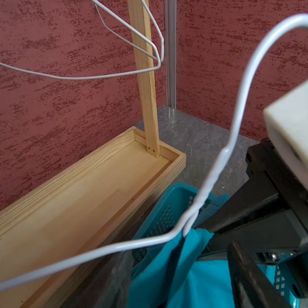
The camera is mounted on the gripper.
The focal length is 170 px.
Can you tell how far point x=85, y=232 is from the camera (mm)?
437 mm or so.
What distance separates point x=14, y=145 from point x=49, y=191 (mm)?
~130 mm
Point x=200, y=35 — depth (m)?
The camera is 0.618 m from point x=200, y=35.
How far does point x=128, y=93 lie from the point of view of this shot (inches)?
26.1 in.
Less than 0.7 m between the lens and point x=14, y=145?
Yes.
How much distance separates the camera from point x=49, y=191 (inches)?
That's 19.6 in.
